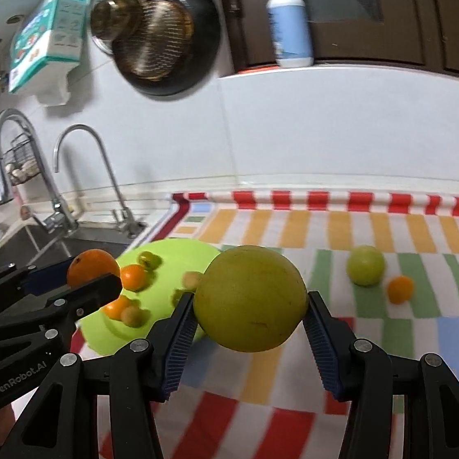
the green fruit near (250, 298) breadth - 44 mm
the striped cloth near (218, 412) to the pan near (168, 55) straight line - 478 mm
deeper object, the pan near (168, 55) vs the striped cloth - The pan
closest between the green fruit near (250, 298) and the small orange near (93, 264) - The green fruit
